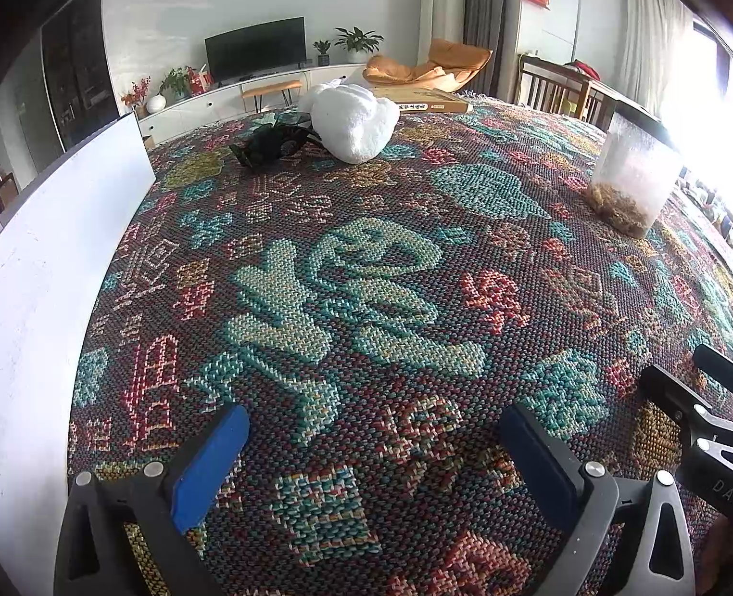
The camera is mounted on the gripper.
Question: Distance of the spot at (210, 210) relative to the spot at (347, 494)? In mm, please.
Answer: 226 mm

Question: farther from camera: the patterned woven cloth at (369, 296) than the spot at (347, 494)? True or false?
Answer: True

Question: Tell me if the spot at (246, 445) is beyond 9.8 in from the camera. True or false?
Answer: False

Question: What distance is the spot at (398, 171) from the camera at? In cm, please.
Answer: 24.6 cm

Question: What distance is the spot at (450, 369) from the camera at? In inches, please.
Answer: 4.9 in

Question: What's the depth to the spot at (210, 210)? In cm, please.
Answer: 21.5 cm

